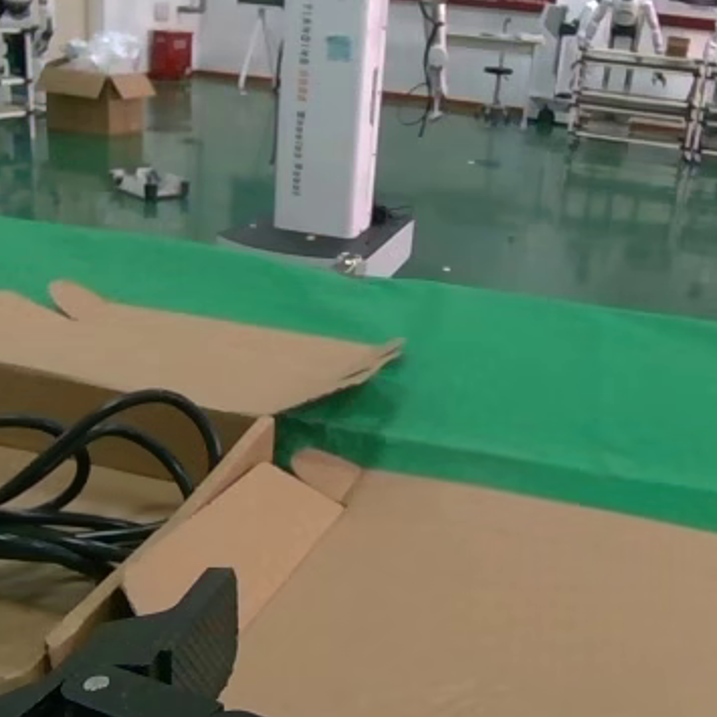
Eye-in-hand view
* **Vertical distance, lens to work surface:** 27.7 cm
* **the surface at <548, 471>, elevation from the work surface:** 0.0 cm
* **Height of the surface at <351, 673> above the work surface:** 3.4 cm
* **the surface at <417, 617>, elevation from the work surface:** 1.7 cm
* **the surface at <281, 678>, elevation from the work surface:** 4.0 cm
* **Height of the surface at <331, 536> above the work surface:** 1.6 cm
